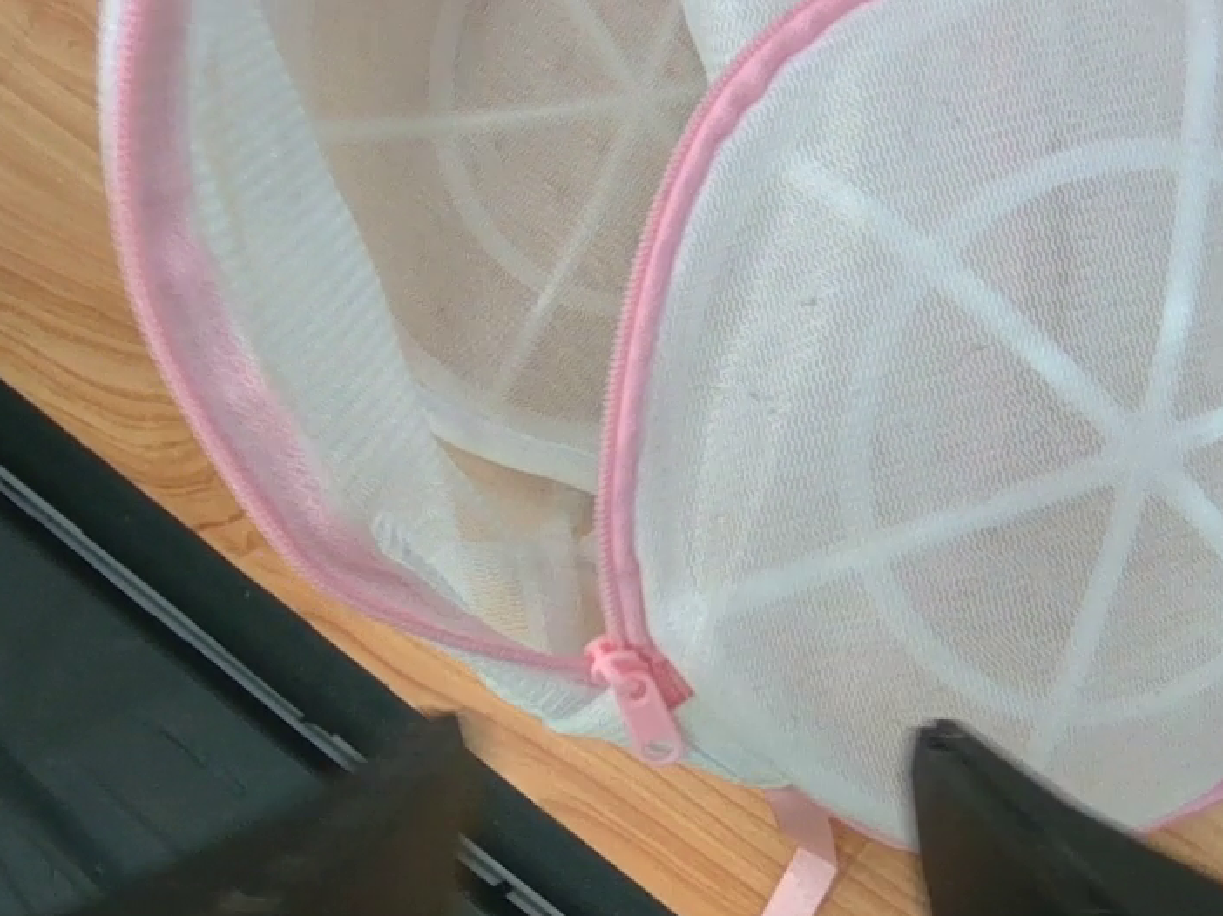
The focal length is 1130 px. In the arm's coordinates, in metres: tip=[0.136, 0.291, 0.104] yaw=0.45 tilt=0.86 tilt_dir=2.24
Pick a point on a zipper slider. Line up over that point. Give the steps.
Zipper slider: at (619, 667)
Where the gripper would land: (741, 714)
Error right in the image ≈ -0.018 m
Error up in the image ≈ 0.008 m
Image right, in the arm's axes = (cos(yaw), sin(yaw)) = (cos(0.45), sin(0.45)) = (0.900, 0.435)
Image up, in the arm's axes = (-sin(yaw), cos(yaw)) = (-0.435, 0.900)
Move = error right × image right + error up × image up = -0.018 × (0.900, 0.435) + 0.008 × (-0.435, 0.900) = (-0.020, -0.001) m
Goal = tip + move = (0.136, 0.291) + (-0.020, -0.001) = (0.116, 0.290) m
Length of the move = √((-0.020)² + (-0.001)²) = 0.02002 m
Already lined up (within 0.02 m)? 0.02002 ≥ 0.02, so no
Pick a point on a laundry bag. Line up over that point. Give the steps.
Laundry bag: at (837, 363)
Where the gripper would land: (741, 714)
Error right in the image ≈ 0.016 m
Error up in the image ≈ 0.053 m
Image right, in the arm's axes = (cos(yaw), sin(yaw)) = (cos(0.45), sin(0.45)) = (0.900, 0.435)
Image up, in the arm's axes = (-sin(yaw), cos(yaw)) = (-0.435, 0.900)
Move = error right × image right + error up × image up = 0.016 × (0.900, 0.435) + 0.053 × (-0.435, 0.900) = (-0.009, 0.055) m
Goal = tip + move = (0.136, 0.291) + (-0.009, 0.055) = (0.127, 0.346) m
Length of the move = √((-0.009)² + 0.055²) = 0.056 m
Already lined up (within 0.02 m)? 0.056 ≥ 0.02, so no
